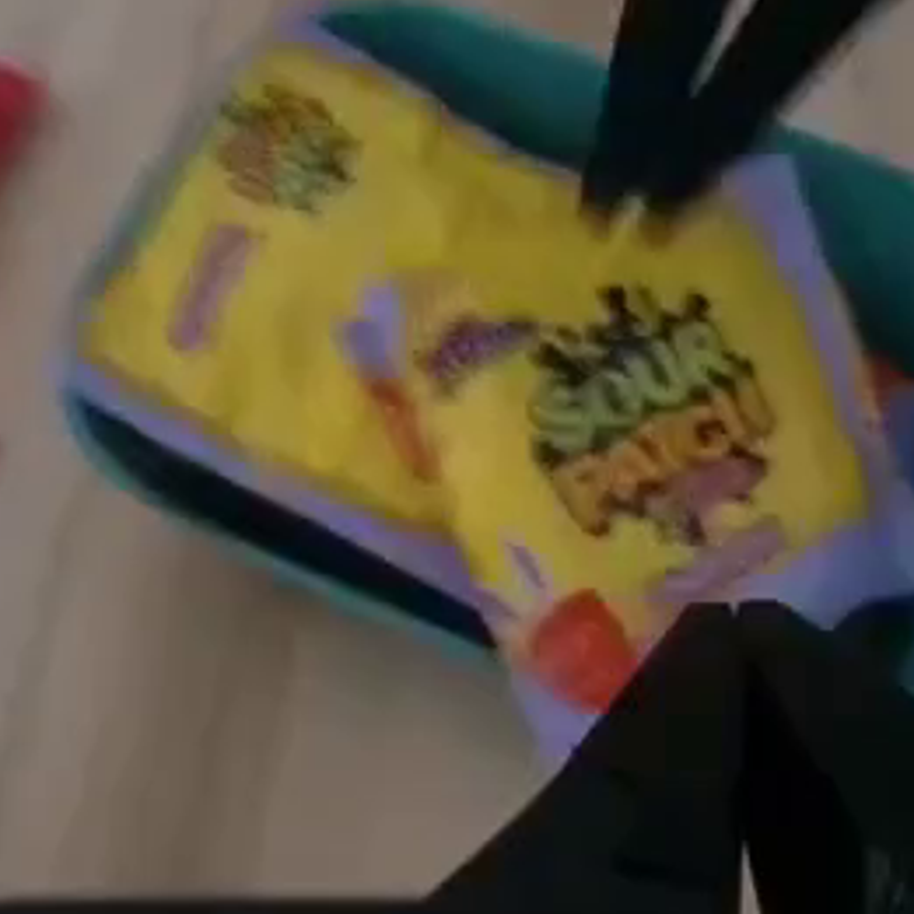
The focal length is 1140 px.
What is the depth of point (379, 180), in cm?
19.5
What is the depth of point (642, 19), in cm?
12.3
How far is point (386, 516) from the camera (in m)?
0.18
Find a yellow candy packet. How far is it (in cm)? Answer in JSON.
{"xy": [628, 365], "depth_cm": 18.3}
